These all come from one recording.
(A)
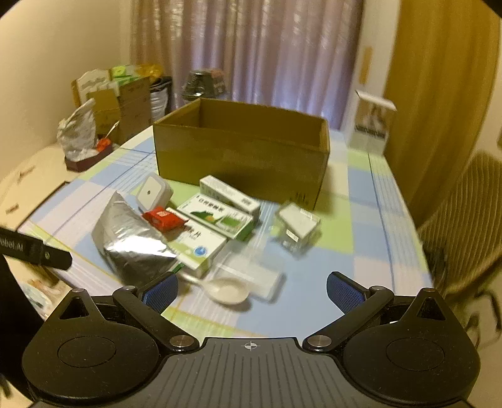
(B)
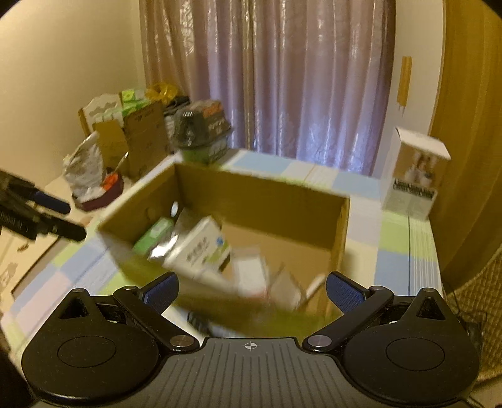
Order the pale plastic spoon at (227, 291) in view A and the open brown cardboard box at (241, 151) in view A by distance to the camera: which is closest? pale plastic spoon
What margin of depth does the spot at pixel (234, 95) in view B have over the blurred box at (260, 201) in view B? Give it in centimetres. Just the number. 105.6
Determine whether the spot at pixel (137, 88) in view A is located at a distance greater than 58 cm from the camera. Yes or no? Yes
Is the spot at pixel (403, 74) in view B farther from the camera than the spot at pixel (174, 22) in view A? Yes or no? No
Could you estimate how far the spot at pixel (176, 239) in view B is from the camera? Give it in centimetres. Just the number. 40.0
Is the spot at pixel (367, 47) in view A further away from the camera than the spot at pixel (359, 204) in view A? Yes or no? Yes
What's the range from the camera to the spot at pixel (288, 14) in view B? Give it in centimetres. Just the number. 104.2
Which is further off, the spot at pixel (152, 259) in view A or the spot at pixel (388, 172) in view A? spot at pixel (388, 172) in view A
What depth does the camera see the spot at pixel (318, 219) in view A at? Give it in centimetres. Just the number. 42.2
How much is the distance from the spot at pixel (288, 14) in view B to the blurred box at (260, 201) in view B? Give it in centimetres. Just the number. 136.4
